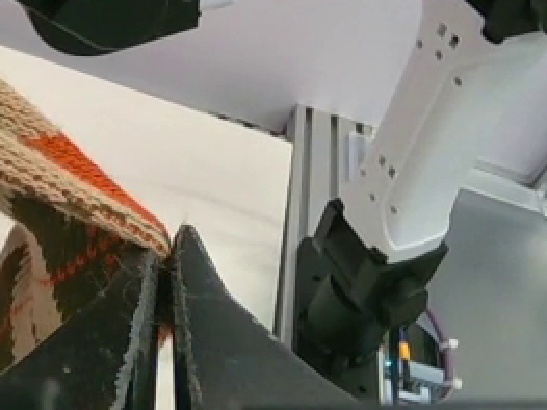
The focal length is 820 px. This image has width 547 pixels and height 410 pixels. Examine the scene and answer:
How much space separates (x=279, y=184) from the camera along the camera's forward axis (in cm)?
81.9

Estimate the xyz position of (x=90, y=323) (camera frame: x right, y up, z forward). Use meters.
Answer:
(-0.023, -0.015, 0.101)

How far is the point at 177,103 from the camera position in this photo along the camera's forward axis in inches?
36.37

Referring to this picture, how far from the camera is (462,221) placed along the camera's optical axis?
87.7cm

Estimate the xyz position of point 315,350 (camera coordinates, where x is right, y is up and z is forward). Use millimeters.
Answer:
(31, -114, 666)

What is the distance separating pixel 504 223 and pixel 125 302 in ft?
2.736

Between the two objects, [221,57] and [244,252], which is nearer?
[244,252]

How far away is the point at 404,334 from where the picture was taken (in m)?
0.720

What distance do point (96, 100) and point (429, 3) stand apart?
0.438 metres

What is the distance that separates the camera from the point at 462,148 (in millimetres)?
509

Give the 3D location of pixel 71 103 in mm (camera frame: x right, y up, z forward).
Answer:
(-201, 101, 792)

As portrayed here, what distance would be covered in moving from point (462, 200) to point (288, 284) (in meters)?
0.275

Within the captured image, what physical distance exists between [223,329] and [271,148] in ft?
2.482

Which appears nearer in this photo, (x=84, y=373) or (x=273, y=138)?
(x=84, y=373)

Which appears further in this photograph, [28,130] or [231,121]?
[231,121]

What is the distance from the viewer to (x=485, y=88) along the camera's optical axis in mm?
468

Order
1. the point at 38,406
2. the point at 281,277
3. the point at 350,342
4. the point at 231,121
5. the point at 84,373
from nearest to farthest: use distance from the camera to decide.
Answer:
1. the point at 38,406
2. the point at 84,373
3. the point at 350,342
4. the point at 281,277
5. the point at 231,121

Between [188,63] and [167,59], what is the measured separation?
0.078ft

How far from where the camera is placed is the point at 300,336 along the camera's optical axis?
672 mm

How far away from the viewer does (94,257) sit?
0.137 metres

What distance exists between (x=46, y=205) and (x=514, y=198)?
0.861 meters

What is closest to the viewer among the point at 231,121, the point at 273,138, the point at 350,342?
the point at 350,342

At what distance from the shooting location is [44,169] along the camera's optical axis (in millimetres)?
128
